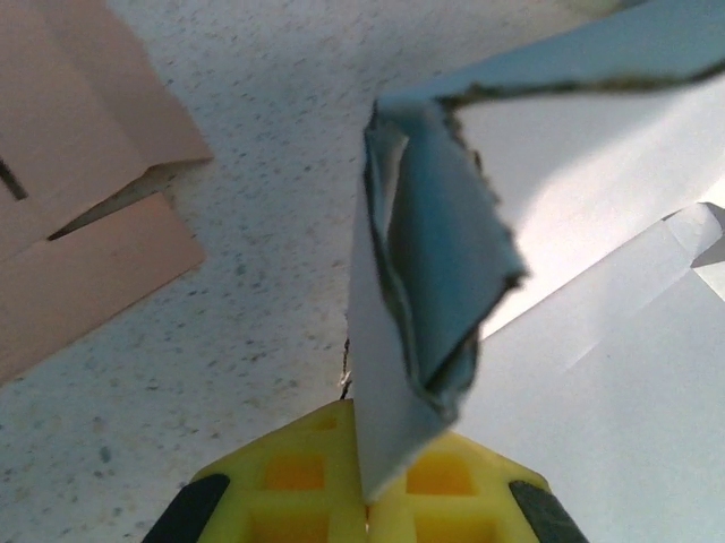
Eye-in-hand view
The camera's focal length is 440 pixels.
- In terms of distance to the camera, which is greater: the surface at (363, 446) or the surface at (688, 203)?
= surface at (688, 203)
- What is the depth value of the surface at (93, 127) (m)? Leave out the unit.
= 0.172
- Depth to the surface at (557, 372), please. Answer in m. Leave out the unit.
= 0.176
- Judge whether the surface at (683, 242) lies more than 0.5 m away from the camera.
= No
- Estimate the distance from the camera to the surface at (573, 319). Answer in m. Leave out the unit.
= 0.187
